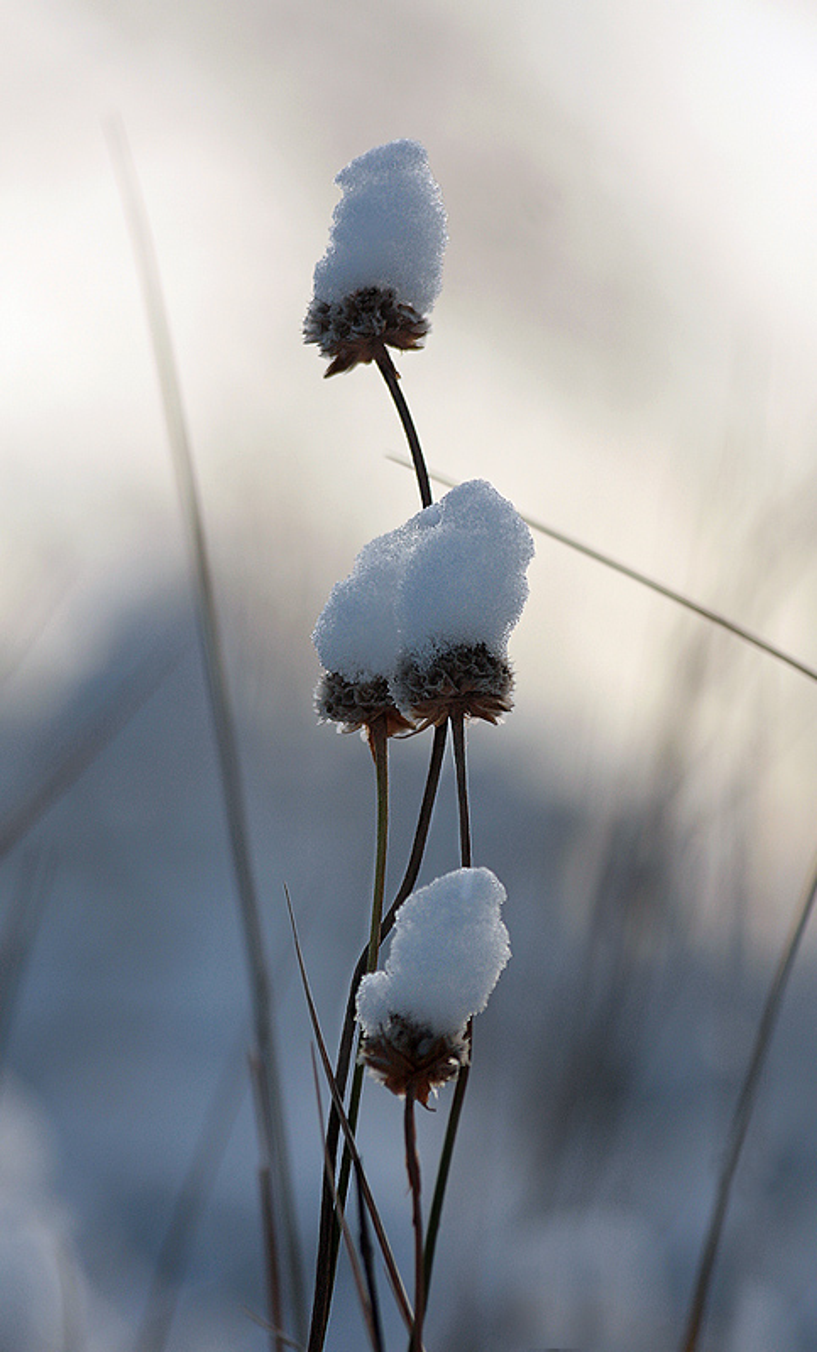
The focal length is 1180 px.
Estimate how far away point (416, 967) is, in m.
0.14
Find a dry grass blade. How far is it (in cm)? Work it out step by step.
Location: (352, 1138)
Opposite edges: (285, 888), (410, 1330)
Size in pixels = √((410 − 285)² + (1330 − 888)²) = 459 px
Physical size ≈ 5.2 cm
Depth = focal length × physical size ÷ size in pixels = 1180 × 5.2 ÷ 459 = 13.4 cm
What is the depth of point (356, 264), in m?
0.17
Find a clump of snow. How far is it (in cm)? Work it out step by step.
Location: (430, 587)
Opposite edges: (322, 659), (523, 523)
Size in pixels = √((523 − 322)² + (659 − 523)²) = 243 px
Physical size ≈ 3.3 cm
Depth = focal length × physical size ÷ size in pixels = 1180 × 3.3 ÷ 243 = 16.0 cm
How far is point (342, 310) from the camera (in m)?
0.17
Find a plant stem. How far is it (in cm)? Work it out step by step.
Location: (469, 1035)
Opposite edges: (428, 1288), (459, 710)
Size in pixels = √((459 − 428)² + (1288 − 710)²) = 579 px
Physical size ≈ 6.9 cm
Depth = focal length × physical size ÷ size in pixels = 1180 × 6.9 ÷ 579 = 14.1 cm
